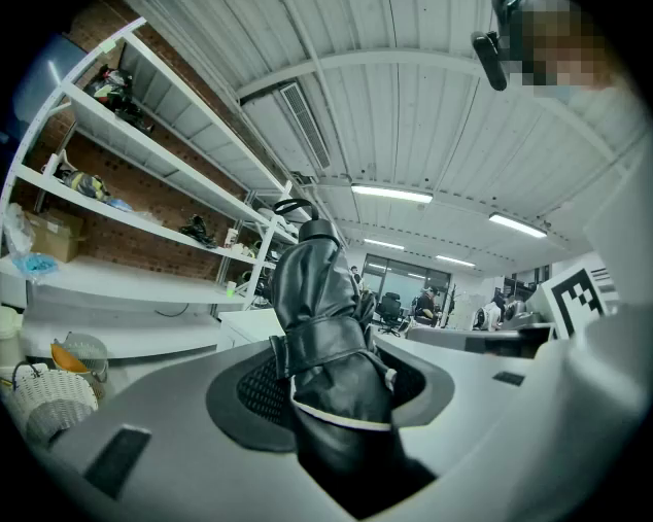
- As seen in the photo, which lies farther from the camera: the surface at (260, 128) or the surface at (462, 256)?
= surface at (462, 256)
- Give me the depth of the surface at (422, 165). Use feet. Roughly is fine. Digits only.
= 6
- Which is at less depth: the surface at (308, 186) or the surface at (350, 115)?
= surface at (350, 115)
